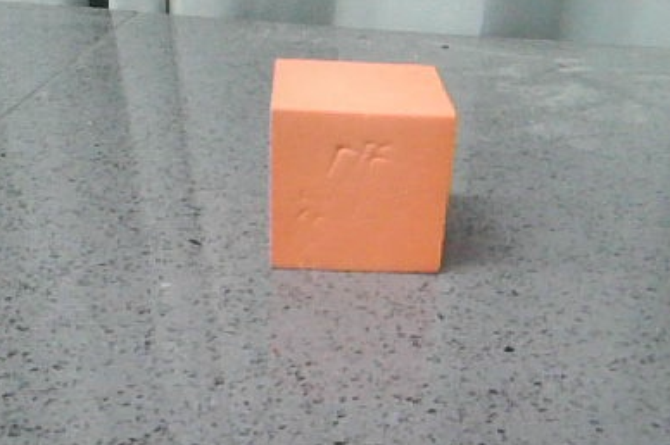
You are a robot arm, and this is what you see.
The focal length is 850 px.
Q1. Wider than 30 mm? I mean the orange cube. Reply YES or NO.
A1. YES

